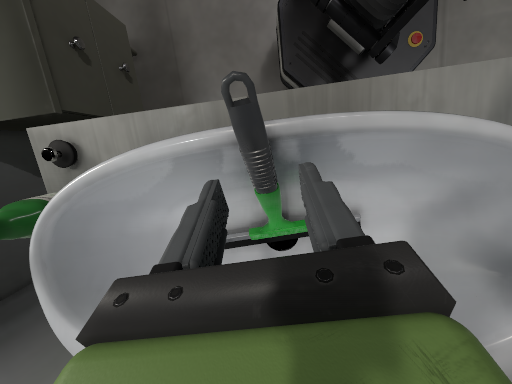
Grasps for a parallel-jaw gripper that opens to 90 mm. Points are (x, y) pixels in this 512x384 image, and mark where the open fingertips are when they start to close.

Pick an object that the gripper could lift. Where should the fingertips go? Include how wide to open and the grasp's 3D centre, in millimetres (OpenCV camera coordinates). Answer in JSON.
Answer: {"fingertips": [[58, 132], [68, 174]], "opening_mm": 62, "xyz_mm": [-290, -57, 323]}

